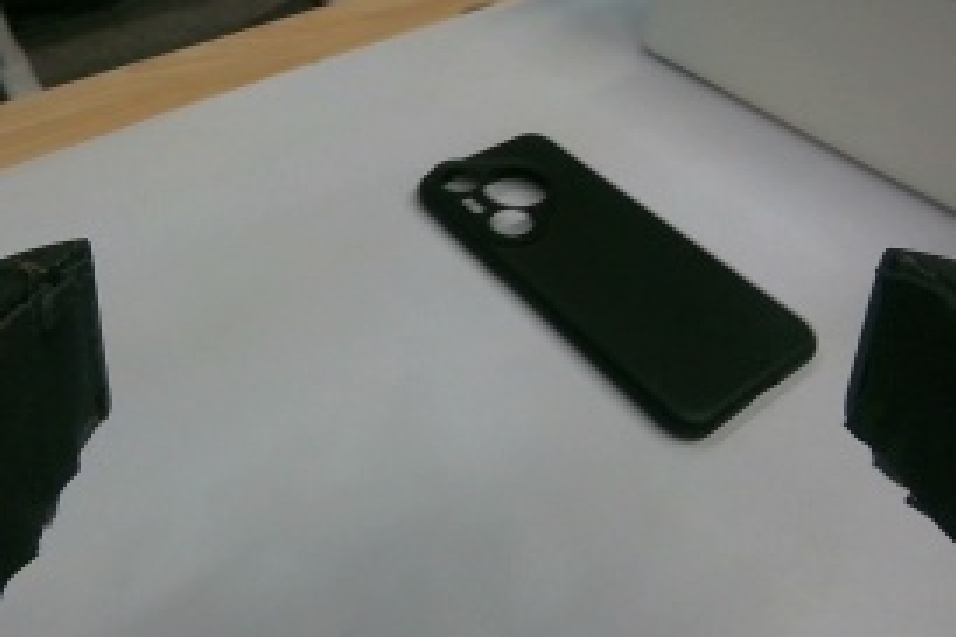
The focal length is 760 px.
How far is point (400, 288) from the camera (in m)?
0.308
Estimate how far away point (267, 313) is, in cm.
29.6
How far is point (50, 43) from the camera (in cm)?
173.2
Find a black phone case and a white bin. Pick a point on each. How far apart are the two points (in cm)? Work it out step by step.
Black phone case: pixel (618, 281), depth ≈ 29.9 cm
White bin: pixel (891, 54), depth ≈ 33.3 cm
Offset across the image ≈ 16.4 cm
Depth offset = 33.3 - 29.9 = 3.4 cm
Distance = √(offset across the image² + depth offset²) = √(16.4² + 3.4²) = 16.7 cm
